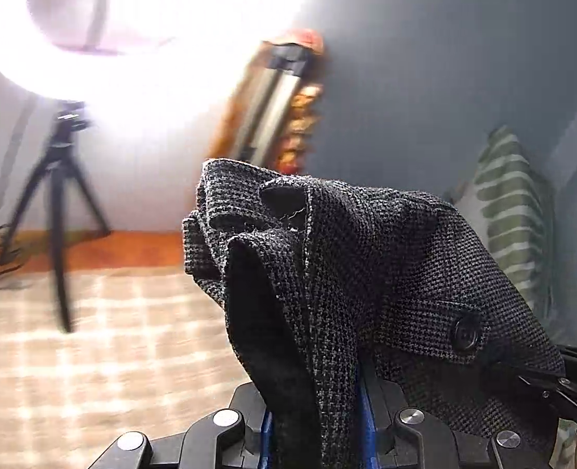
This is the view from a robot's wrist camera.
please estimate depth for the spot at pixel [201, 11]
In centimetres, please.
27.2 centimetres
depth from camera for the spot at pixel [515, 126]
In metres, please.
0.664 metres
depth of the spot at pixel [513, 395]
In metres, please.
0.124 metres
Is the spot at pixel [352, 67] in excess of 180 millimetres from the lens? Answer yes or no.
yes
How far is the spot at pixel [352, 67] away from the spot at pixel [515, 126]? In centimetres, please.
57.8 centimetres
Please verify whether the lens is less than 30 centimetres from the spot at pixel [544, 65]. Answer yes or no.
no
